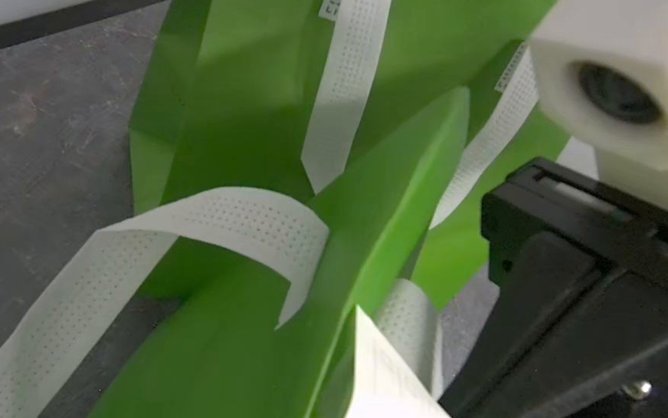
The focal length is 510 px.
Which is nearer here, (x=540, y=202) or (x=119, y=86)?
(x=540, y=202)

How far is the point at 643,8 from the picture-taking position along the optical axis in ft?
0.338

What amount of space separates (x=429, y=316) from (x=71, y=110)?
31.7 cm

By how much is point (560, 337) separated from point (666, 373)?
2.7cm

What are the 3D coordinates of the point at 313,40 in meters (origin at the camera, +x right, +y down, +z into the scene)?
(-0.012, -0.075, 0.257)

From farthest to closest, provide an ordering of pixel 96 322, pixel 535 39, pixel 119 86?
pixel 119 86, pixel 96 322, pixel 535 39

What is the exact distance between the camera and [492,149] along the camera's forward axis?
0.316 metres

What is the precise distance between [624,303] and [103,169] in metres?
0.323

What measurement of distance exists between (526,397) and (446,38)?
0.641ft

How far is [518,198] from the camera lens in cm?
17.5

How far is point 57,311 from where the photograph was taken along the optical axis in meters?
0.163

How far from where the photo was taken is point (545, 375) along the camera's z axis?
13.8cm

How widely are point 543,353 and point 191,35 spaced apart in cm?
20.4

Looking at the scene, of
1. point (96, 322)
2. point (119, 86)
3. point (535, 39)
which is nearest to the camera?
point (535, 39)

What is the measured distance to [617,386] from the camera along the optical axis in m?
0.137

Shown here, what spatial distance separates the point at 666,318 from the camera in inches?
5.43

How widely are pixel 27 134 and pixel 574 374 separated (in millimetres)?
347

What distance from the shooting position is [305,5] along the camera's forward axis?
0.819 ft

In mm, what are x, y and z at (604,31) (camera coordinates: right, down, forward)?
(48, -30, 105)

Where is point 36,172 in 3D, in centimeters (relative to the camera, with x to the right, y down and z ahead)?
(-20.1, -2.2, 32.4)

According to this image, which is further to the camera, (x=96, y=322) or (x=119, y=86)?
(x=119, y=86)

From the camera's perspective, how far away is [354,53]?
10.08 inches
